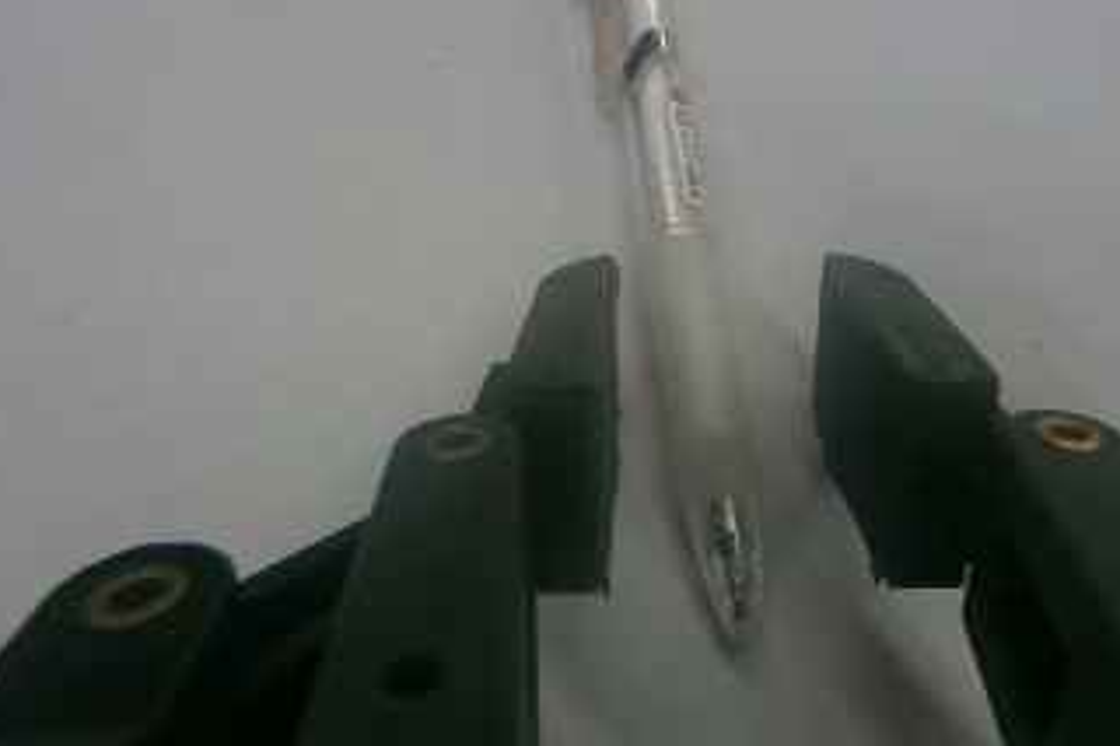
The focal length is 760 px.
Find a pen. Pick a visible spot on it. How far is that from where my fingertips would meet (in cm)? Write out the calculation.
Where the fingertips would meet: at (723, 369), depth ≈ 11.2 cm
Pen: at (708, 425), depth ≈ 9.8 cm
Ahead = object depth - fingertip depth = 9.8 - 11.2 = -1.4 cm
Right of the fingertips ≈ -0.3 cm
Down from the fingertips ≈ 0.6 cm
Total distance = √(ahead² + right² + down²) = √((-1.4)² + (-0.3)² + 0.6²) = 1.6 cm
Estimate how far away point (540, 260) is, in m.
0.120
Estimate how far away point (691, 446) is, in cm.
9.6
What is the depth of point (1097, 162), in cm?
13.1
